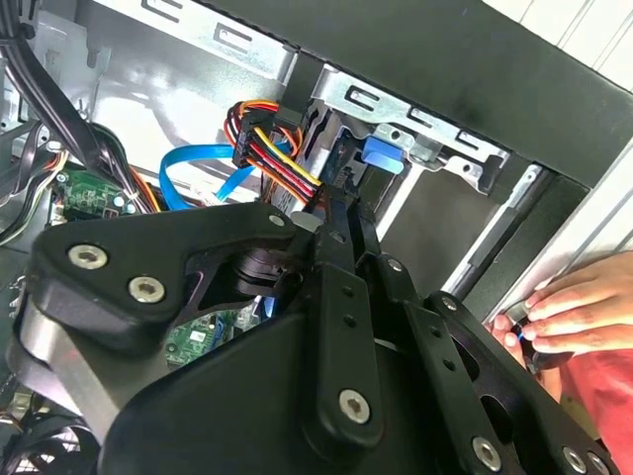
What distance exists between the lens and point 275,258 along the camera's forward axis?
111mm

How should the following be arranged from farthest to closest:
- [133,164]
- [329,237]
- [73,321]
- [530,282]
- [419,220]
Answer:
[530,282], [133,164], [419,220], [329,237], [73,321]

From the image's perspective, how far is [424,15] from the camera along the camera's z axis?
0.401 feet

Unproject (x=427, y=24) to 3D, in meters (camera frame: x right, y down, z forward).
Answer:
(0.036, -0.067, 0.124)

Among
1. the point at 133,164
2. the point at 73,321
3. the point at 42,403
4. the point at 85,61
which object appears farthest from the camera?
the point at 42,403

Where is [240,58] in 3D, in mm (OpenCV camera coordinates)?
(-24, -57, 127)

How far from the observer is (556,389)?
0.46 m

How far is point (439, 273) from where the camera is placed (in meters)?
0.20

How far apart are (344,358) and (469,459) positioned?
26 millimetres

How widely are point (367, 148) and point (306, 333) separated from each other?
9.4 cm

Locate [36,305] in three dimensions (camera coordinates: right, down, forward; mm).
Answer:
(-49, 12, 68)

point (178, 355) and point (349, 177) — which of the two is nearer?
point (349, 177)

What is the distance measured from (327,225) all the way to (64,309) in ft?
0.26

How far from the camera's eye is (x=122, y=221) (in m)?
0.08

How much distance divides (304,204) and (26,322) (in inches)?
4.36

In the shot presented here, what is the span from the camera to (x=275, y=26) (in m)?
0.12

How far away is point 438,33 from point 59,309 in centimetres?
12.8

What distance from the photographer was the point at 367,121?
5.61 inches

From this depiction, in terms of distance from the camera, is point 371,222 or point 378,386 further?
point 371,222

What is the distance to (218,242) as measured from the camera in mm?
92

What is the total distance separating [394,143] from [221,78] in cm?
18.0

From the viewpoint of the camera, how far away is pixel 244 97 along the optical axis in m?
0.29

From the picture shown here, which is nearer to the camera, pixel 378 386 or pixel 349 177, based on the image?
pixel 378 386
